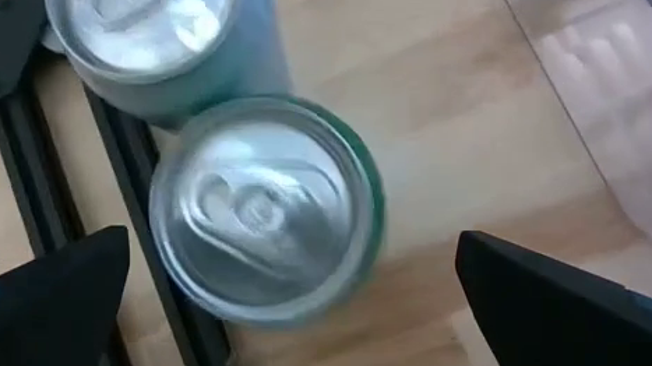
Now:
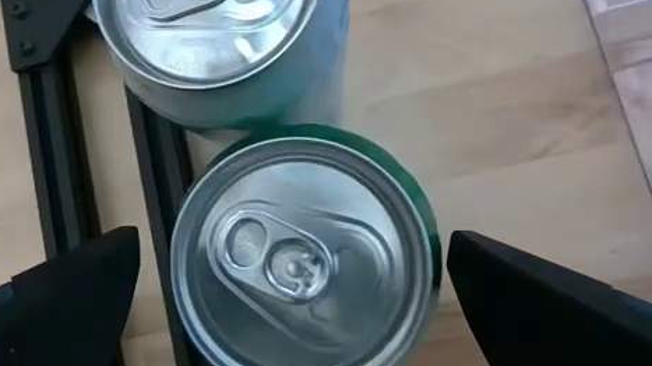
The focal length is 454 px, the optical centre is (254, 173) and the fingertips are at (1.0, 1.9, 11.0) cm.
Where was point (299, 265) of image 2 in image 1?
[260, 207]
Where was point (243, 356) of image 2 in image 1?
[225, 295]
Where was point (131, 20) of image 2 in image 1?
[86, 30]
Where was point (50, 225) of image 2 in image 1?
[39, 242]
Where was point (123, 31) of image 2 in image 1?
[80, 41]
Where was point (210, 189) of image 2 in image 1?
[174, 159]
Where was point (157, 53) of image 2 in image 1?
[113, 55]
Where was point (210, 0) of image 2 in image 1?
[150, 2]
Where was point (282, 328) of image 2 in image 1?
[255, 264]
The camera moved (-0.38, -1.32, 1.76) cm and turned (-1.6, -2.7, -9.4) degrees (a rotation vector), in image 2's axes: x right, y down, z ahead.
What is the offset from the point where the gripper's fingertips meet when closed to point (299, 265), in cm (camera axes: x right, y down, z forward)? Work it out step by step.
Match in image 1: (260, 207)
Lens distortion: small
Without the rotation = (260, 207) rotated by (1.6, 2.7, 9.4) degrees = (277, 197)
Shift in y = 197 − 265 = -68 px
Pixels from centre = 197 − 173 = 24 px
Depth = (focal length × move down − pixels from centre × move ahead) / shift = (454 × (-1.32) − 24 × 1.76) / (-68) = (-599.28 − 42.24) / (-68) = -641.52 / (-68) = 9.4 cm
Right of the camera = (x − centre x) × depth / focal length = (299 − 254) × 9.4 / 454 = 0.9 cm
Down from the camera = (y − centre y) × depth / focal length = (265 − 173) × 9.4 / 454 = 1.9 cm
Offset = (right, down, depth) − fingertips = (0.9, 1.9, 9.4) − (1.0, 1.9, 11.0) = (-0.1, 0.0, -1.6) cm
Between the fingers? yes
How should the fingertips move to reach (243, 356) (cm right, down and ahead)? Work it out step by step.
Match in image 1: (225, 295)
Lens distortion: small
Without the rotation = (225, 295) rotated by (1.6, 2.7, 9.4) degrees = (228, 277)
Shift in y = 277 − 356 = -79 px
Pixels from centre = 277 − 173 = 104 px
Depth = (focal length × move down − pixels from centre × move ahead) / shift = (454 × (-1.32) − 104 × 1.76) / (-79) = (-599.28 − 183.04) / (-79) = -782.32 / (-79) = 9.9 cm
Right of the camera = (x − centre x) × depth / focal length = (243 − 254) × 9.9 / 454 = -0.2 cm
Down from the camera = (y − centre y) × depth / focal length = (356 − 173) × 9.9 / 454 = 4.0 cm
Offset = (right, down, depth) − fingertips = (-0.2, 4.0, 9.9) − (1.0, 1.9, 11.0) = (-1.2, 2.1, -1.1) cm
Between the fingers? maybe
